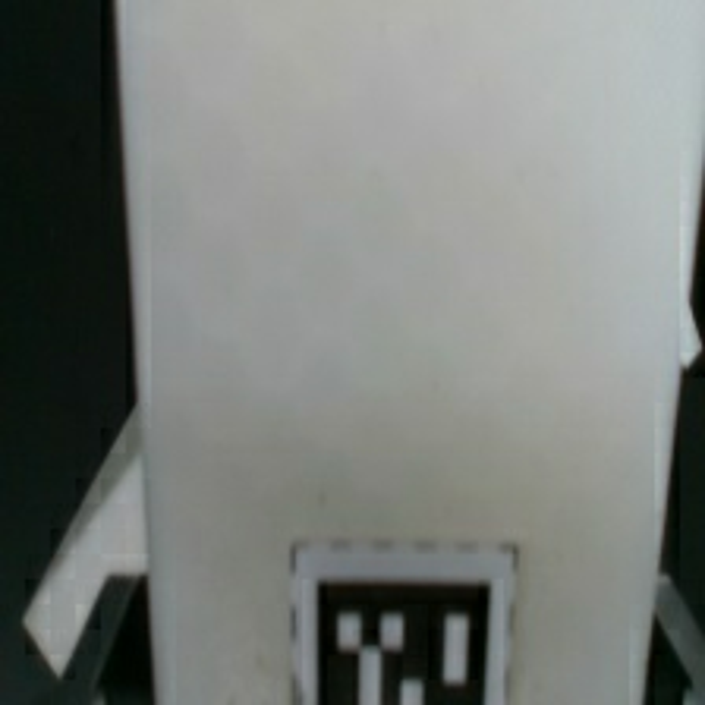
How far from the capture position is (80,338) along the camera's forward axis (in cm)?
22.8

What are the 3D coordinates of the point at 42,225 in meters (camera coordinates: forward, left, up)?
(0.218, 0.138, 0.030)

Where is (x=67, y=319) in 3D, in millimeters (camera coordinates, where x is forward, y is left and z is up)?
(226, 131, 7)

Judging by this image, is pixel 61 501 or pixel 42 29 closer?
pixel 42 29

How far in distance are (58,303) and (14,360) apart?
1.06 inches

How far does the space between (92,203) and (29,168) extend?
0.027 m

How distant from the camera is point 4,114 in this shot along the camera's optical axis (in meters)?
0.210

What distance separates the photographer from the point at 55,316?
0.740ft

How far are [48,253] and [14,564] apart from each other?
0.300ft

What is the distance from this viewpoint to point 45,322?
22.6cm

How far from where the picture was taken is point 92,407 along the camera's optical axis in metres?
0.234

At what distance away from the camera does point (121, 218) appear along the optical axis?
21.8 centimetres

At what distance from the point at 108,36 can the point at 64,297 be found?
0.069 m

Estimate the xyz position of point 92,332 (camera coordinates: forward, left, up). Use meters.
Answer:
(0.228, 0.121, 0.004)

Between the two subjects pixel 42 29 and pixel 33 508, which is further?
pixel 33 508

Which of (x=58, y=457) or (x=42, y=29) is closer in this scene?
(x=42, y=29)

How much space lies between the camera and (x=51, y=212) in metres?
0.218

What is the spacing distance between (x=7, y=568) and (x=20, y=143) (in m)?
0.117

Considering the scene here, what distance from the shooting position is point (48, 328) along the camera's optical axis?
22.6cm

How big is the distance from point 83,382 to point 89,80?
77 mm

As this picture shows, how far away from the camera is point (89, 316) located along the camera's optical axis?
0.226 meters
